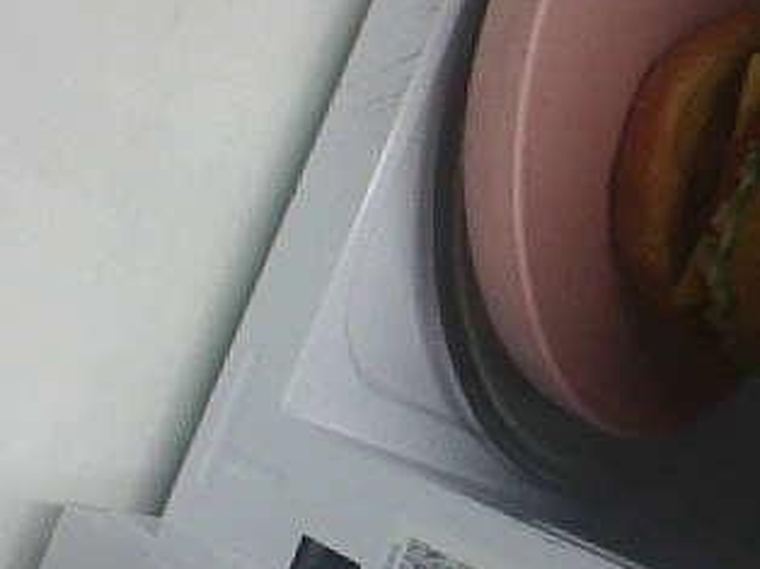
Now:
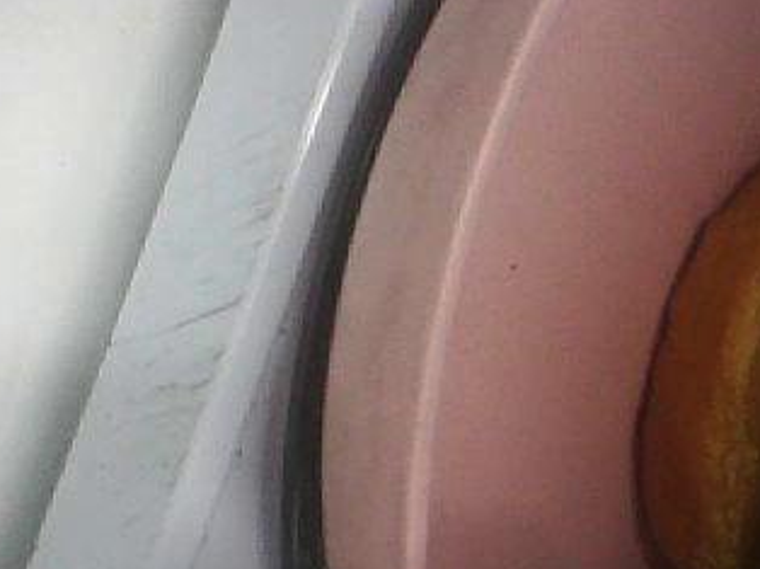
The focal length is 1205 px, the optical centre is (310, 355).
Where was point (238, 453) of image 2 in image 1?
[413, 134]
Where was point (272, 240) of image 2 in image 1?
[438, 20]
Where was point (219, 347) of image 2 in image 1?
[409, 73]
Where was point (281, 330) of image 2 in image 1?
[439, 69]
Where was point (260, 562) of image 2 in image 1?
[418, 200]
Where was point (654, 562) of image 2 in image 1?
[618, 265]
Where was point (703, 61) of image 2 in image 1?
out of view
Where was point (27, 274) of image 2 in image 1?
[290, 56]
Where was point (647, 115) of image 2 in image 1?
out of view
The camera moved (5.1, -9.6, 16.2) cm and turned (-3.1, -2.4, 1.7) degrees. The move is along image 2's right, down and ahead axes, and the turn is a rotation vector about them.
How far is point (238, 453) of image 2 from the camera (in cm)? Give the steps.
Match in image 1: (413, 134)
Lens distortion: small
Without the rotation = (413, 134) rotated by (3.1, 2.4, -1.7) degrees = (458, 61)
Parallax in y = 61 − 453 = -392 px
Pixels from centre = 61 − 355 = -294 px
Depth = (focal length × move down − pixels from centre × move ahead) / parallax = (1205 × (-9.6) − (-294) × 16.2) / (-392) = (-11568 − (-4762.8)) / (-392) = -6805.2 / (-392) = 17.4 cm
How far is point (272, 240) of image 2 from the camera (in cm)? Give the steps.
Match in image 1: (438, 20)
Lens distortion: small
Without the rotation = (438, 20) rotated by (3.1, 2.4, -1.7) degrees = (481, -58)
Parallax in y = -58 − 240 = -298 px
Pixels from centre = -58 − 355 = -413 px
Depth = (focal length × move down − pixels from centre × move ahead) / parallax = (1205 × (-9.6) − (-413) × 16.2) / (-298) = (-11568 − (-6690.6)) / (-298) = -4877.4 / (-298) = 16.4 cm
